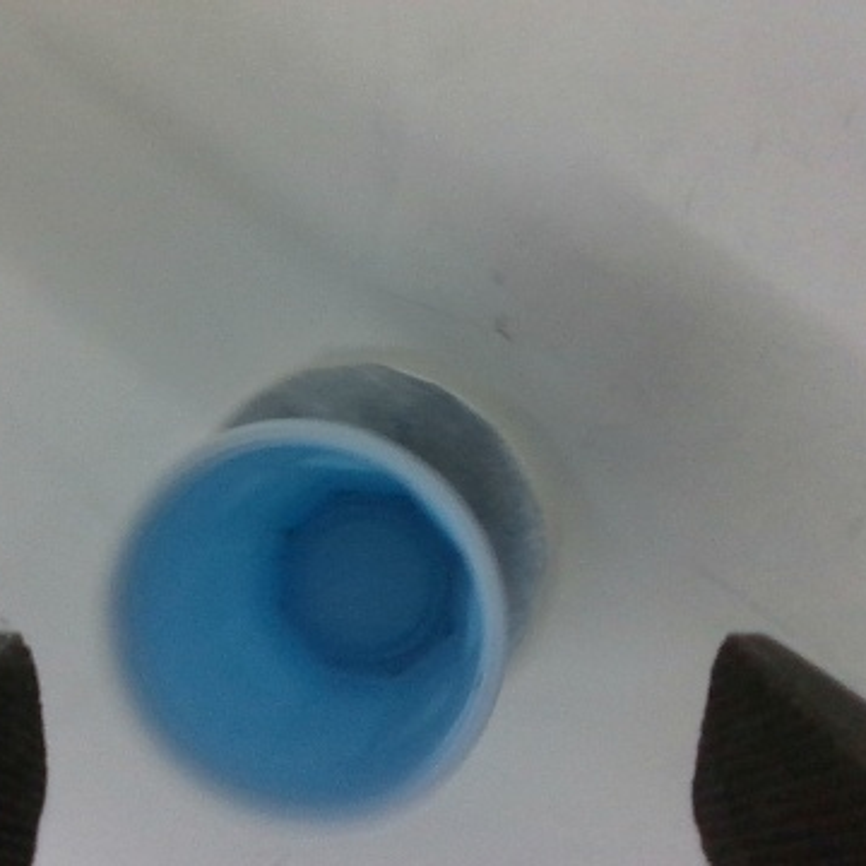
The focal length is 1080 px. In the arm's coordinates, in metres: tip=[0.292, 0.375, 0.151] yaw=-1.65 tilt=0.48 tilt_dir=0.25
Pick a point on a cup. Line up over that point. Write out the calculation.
Cup: pixel (316, 609)
Spot straight below the gripper: (432, 638)
Gap right in the image ≈ -0.027 m
Gap up in the image ≈ 0.006 m
Image right, in the arm's axes = (cos(yaw), sin(yaw)) = (cos(-1.65), sin(-1.65)) = (-0.079, -0.997)
Image up, in the arm's axes = (-sin(yaw), cos(yaw)) = (0.997, -0.079)
Move = gap right × image right + gap up × image up = -0.027 × (-0.079, -0.997) + 0.006 × (0.997, -0.079) = (0.008, 0.026) m
Target = tip + move = (0.292, 0.375) + (0.008, 0.026) = (0.300, 0.401) m
Length of the move = √(0.008² + 0.026²) = 0.027 m
Lined up to begin with (within 0.02 m)? 0.027 ≥ 0.02, so no
